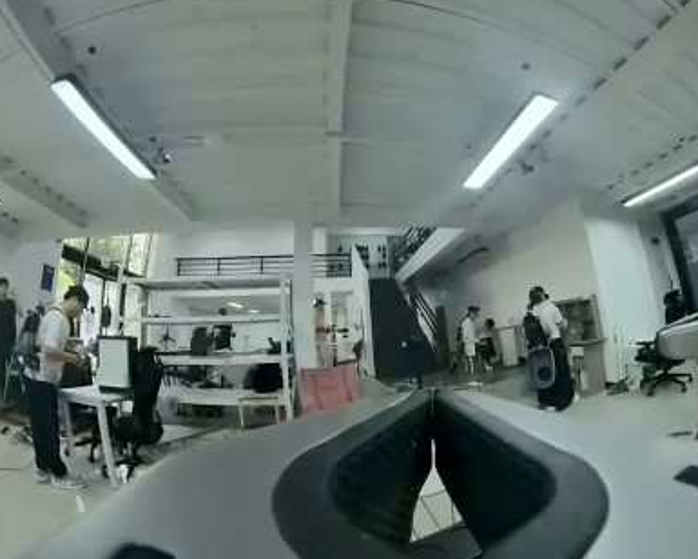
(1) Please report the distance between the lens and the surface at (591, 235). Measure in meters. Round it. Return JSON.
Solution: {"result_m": 2.8}
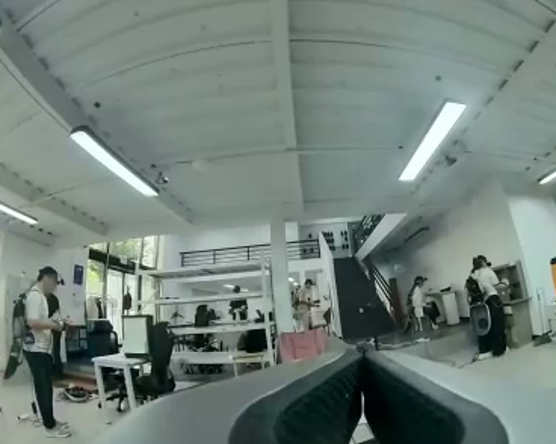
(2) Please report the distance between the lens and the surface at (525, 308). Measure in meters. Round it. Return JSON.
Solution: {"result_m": 1.9}
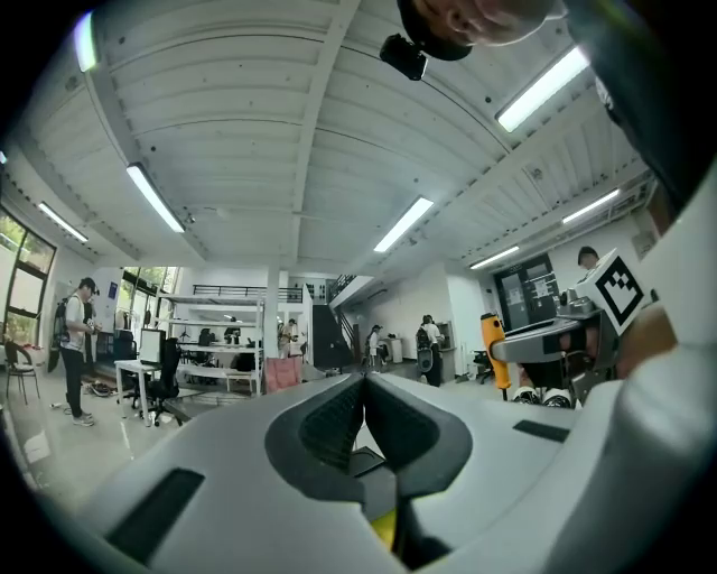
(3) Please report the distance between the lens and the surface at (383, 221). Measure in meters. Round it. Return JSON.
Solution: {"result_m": 2.6}
